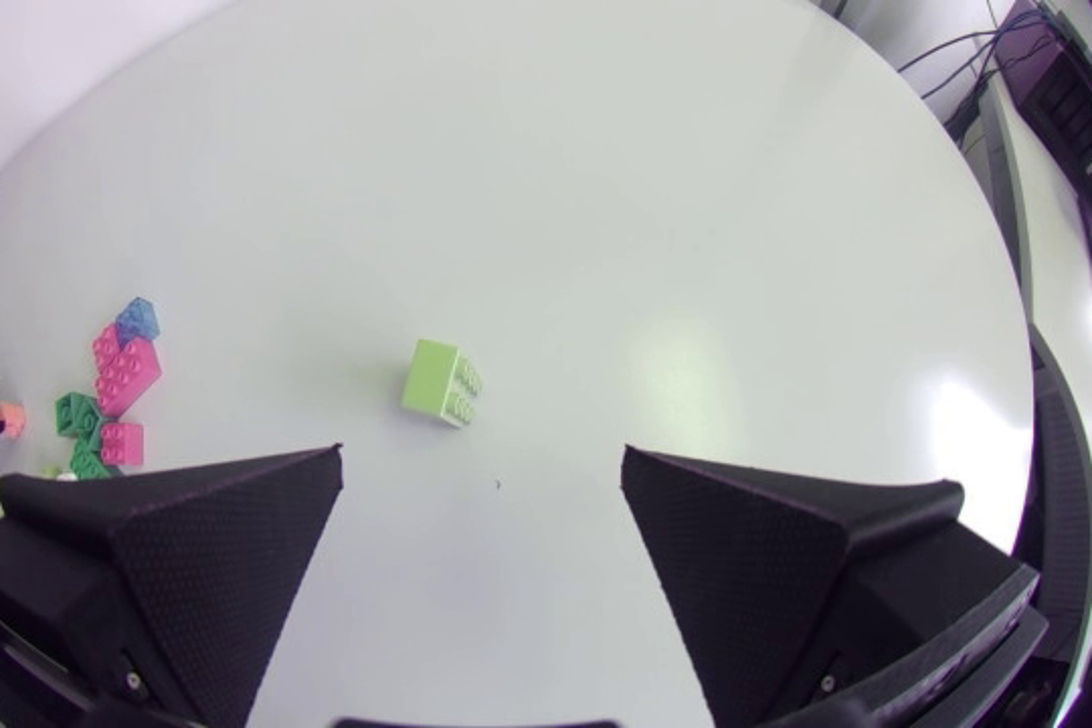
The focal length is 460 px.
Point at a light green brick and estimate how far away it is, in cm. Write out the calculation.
Location: (445, 383)
Opposite edges: (435, 415), (453, 347)
Size in the image = √((453 - 435)² + (415 - 347)²) = 70 px
True size ≈ 3.0 cm
Depth = focal length · true size / size in the image = 460 · 3.0 / 70 = 19.7 cm
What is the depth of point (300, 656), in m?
0.219
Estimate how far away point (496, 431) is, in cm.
24.7
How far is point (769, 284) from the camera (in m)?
0.253
